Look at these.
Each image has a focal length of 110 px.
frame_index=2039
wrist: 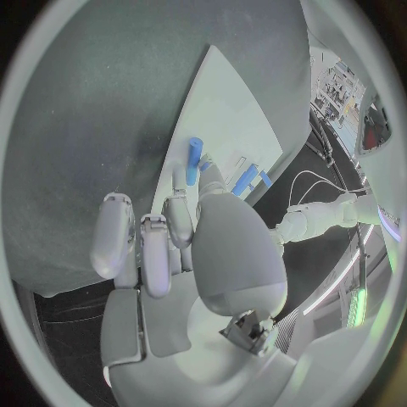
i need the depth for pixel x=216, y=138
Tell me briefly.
Roughly 13.4 centimetres.
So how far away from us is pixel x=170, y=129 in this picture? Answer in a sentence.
I'd say 9.8 centimetres.
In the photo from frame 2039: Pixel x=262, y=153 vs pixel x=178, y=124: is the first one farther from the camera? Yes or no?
Yes
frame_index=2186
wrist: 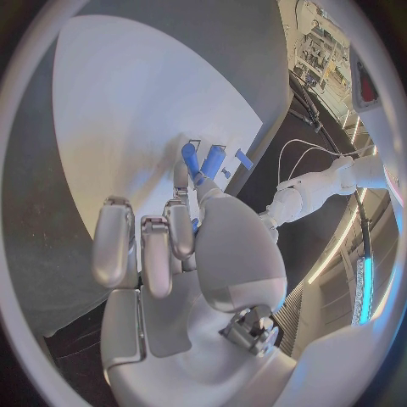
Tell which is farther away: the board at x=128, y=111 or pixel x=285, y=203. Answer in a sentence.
Pixel x=285, y=203 is the farther one.
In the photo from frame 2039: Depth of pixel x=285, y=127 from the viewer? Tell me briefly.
21.7 centimetres.
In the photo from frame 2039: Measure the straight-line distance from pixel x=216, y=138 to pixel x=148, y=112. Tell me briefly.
Roughly 8.6 centimetres.
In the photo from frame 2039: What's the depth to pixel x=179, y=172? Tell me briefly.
Maybe 12.7 centimetres.
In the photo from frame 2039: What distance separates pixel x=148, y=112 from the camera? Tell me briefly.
Around 7.5 centimetres.
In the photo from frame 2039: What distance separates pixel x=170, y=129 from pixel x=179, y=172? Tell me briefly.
Close to 4.1 centimetres.
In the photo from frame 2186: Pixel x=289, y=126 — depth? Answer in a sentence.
I'd say 50.5 centimetres.
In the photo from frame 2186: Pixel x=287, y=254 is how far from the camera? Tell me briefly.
Roughly 77.9 centimetres.
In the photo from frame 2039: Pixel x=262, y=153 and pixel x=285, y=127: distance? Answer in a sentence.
It comes to 9.4 centimetres.
